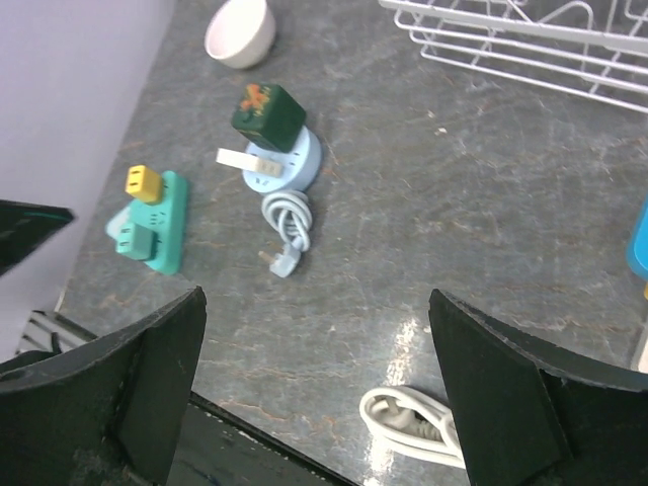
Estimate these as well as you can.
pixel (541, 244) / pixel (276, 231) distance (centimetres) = 28.3
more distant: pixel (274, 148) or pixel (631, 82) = pixel (274, 148)
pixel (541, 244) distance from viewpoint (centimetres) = 33.2
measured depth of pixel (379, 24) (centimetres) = 49.3
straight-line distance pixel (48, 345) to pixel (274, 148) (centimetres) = 53.9
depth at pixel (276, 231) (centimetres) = 48.1
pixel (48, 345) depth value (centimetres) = 66.3
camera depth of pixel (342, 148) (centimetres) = 46.6
